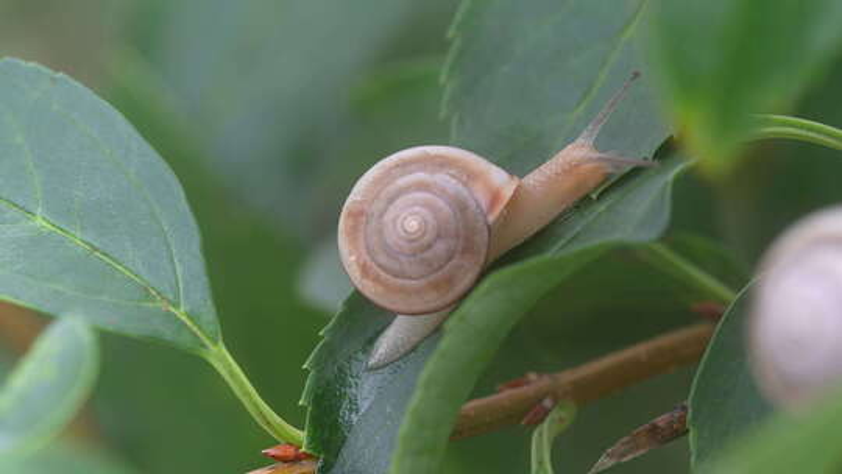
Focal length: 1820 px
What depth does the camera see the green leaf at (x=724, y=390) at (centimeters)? 15.9 cm.
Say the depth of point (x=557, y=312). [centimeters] 20.4 cm.
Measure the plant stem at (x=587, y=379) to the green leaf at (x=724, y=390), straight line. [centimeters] 2.1 cm.
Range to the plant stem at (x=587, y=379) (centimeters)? 17.7 cm.
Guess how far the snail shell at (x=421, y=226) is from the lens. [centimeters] 18.1 cm.
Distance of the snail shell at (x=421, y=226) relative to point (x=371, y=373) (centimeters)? 2.0 cm.
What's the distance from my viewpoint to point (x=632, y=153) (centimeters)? 16.8 cm.
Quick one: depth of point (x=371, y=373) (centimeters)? 16.8 cm.
